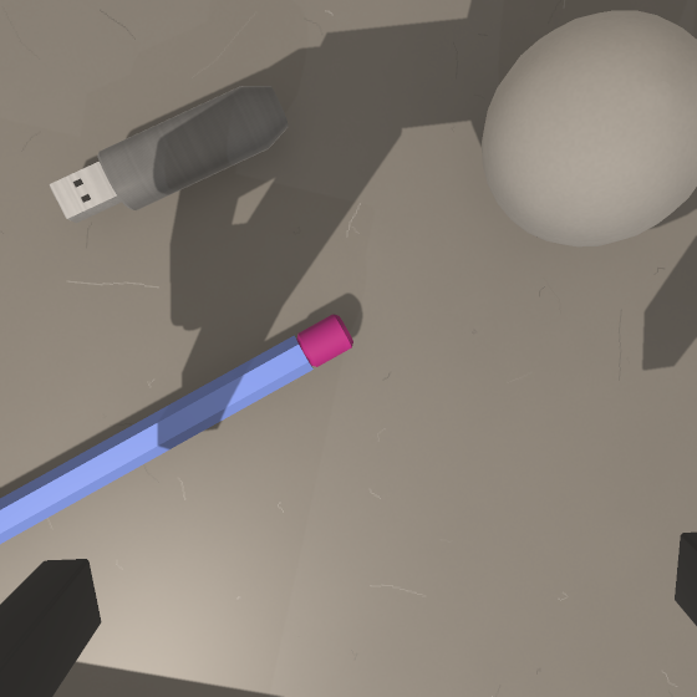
1. How far is it from the ball at pixel column 595, row 130 over to pixel column 645, row 322 in centimetres?
6.2 centimeters.
2. How far is it from pixel column 492, row 217 over to the plug at pixel column 174, row 153 in centimetres?
7.3 centimeters.
3. How far is it from pixel column 107, row 112 over to pixel column 70, row 439 in centimetres?
7.6 centimeters.
4. How far is it from the pencil at pixel column 172, row 426 over to pixel column 163, row 283 in centimetres?
3.3 centimeters.
